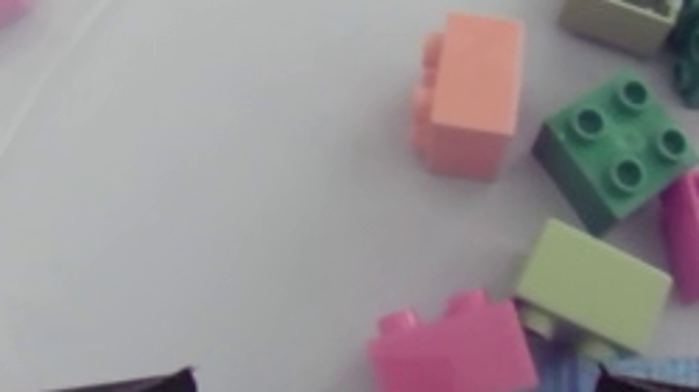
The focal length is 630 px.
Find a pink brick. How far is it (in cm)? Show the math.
Position in the image: (448, 365)
Edges: (376, 376), (521, 333)
Size in pixels = √((521 − 376)² + (376 − 333)²) = 151 px
Real size ≈ 3.1 cm
Distance = focal length × real size / size in pixels = 630 × 3.1 / 151 = 12.9 cm
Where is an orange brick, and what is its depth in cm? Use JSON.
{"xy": [465, 93], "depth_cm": 14.3}
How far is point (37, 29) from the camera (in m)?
0.186
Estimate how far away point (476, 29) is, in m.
0.147
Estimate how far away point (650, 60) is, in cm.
17.9
